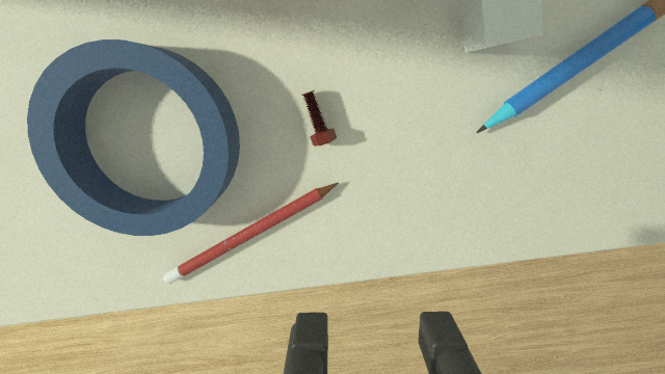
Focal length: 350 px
(1) How long would a straight line from the bolt seen at (318,122) to the pen seen at (248,233) be? Round it. Don't use digits.
Solution: eight centimetres
(2) Which object, the bolt seen at (318,122) or the block seen at (499,22), has more distance to the camera?
Solution: the bolt
(3) Can you tell how far the spot at pixel (607,305) is from the camera? Round it. Don't use digits.
Solution: one hundred centimetres
(4) I'm trying to figure out how much farther back the spot at pixel (610,329) is than the pen seen at (248,233). Any idea? Round it. Don't use digits.
Solution: eighty-one centimetres
(5) What's the range from the camera to the spot at pixel (136,62)? Round it. Don't use digits.
Solution: seventeen centimetres
(6) what depth is the spot at pixel (449,137) at
Round it. Don't use digits.
Solution: twenty centimetres
